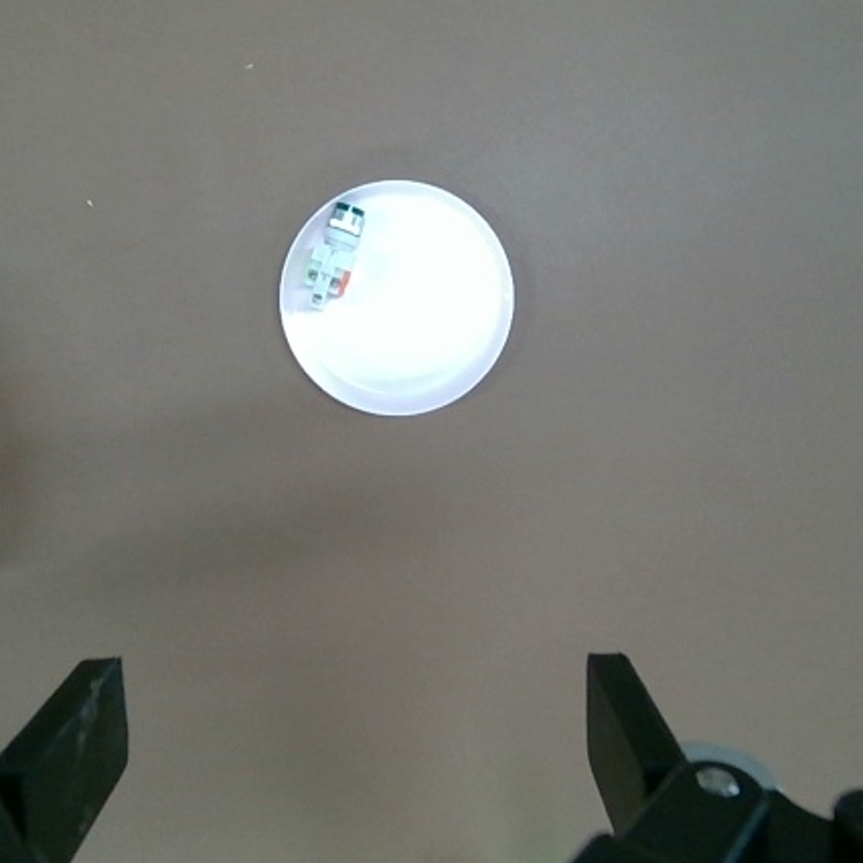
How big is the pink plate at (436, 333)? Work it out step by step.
Real size ≈ 18.5 cm
Edges: (397, 181), (397, 416)
Apparent size = 416 − 181 = 235 px
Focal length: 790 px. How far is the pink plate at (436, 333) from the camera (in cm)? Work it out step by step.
Distance = focal length × real size ÷ apparent size = 790 × 18.5 ÷ 235 = 62.2 cm
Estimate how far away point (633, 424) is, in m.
0.65
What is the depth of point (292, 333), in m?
0.62
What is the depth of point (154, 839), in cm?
69.9
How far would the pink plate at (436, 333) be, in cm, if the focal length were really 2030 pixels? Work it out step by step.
Distance = focal length × real size ÷ apparent size = 2030 × 18.5 ÷ 235 = 159.8 cm
